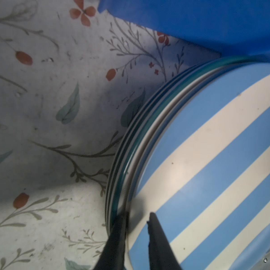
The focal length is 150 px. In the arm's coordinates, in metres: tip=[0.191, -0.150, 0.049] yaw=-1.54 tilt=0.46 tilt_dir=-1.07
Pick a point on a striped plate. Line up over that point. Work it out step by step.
Striped plate: pixel (223, 163)
Spot straight below the gripper: (133, 221)
Offset right in the picture ~ 0.078 m
Offset up in the picture ~ 0.022 m
Picture right, in the arm's axes = (cos(yaw), sin(yaw)) = (cos(-1.54), sin(-1.54)) = (0.031, -1.000)
Picture up, in the arm's axes = (-sin(yaw), cos(yaw)) = (1.000, 0.031)
Move = offset right * picture right + offset up * picture up = 0.078 * (0.031, -1.000) + 0.022 * (1.000, 0.031) = (0.024, -0.077) m
New position = tip + move = (0.191, -0.150) + (0.024, -0.077) = (0.215, -0.227) m
Distance to move = sqrt(0.024**2 + (-0.077)**2) = 0.081 m
Lined up before the move (within 0.02 m)? 0.081 >= 0.02, so no
